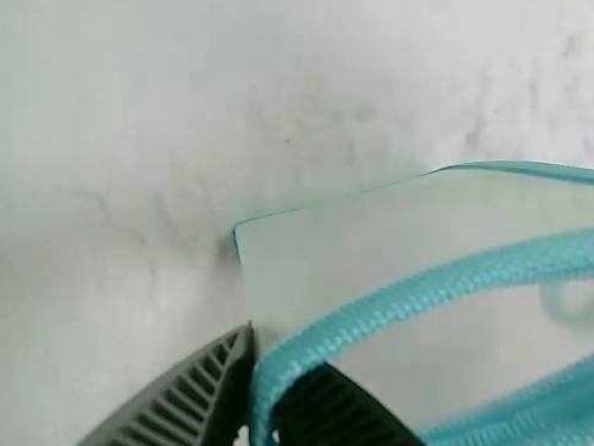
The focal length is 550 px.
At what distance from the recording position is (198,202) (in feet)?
1.017

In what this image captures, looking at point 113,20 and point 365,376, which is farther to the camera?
point 113,20

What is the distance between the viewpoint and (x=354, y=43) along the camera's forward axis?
0.323 metres

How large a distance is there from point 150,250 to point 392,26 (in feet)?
0.627

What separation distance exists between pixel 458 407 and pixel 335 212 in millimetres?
116

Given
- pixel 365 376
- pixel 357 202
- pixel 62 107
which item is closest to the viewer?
pixel 365 376

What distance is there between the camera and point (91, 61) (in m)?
0.329

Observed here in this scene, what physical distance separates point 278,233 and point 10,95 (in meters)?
0.188

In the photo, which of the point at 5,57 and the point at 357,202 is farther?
the point at 5,57

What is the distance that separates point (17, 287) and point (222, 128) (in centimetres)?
14.6

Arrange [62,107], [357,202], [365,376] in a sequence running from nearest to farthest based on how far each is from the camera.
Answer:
[365,376] → [357,202] → [62,107]

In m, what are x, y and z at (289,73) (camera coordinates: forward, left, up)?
(0.322, 0.004, 0.087)

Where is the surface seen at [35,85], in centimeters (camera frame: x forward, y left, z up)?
(32.8, 15.7, 8.2)

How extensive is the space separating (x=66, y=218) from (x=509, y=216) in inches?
9.30

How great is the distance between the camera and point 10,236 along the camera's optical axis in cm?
31.1

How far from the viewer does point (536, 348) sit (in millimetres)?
288

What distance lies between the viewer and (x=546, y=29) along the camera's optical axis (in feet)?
1.047

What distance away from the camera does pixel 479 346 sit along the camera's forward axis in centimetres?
28.9

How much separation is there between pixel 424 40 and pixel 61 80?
0.708 ft

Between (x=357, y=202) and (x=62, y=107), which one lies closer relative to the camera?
(x=357, y=202)

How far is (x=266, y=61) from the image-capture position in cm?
32.4

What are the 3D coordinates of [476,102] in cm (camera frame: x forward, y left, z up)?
(31.3, -10.1, 6.8)

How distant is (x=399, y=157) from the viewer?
1.014 ft
